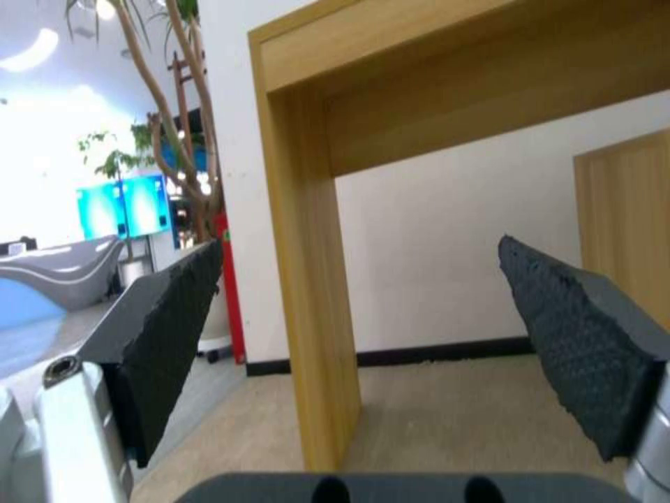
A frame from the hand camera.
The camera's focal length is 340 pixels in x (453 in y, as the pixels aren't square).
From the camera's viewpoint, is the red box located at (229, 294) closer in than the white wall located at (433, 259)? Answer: no
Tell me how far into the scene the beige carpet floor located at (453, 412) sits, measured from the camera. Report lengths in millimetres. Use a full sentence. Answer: The camera is separated from the beige carpet floor located at (453, 412) by 897 millimetres.
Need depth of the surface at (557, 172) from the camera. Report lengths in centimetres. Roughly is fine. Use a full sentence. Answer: The surface at (557, 172) has a depth from the camera of 105 centimetres.
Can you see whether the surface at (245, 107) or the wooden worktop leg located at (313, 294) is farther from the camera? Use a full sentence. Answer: Out of the surface at (245, 107) and the wooden worktop leg located at (313, 294), the one further from the camera is the surface at (245, 107).
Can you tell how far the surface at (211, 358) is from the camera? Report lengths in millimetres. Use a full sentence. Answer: Seen from the camera, the surface at (211, 358) lies at a depth of 1701 millimetres.
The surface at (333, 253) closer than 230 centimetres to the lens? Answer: yes
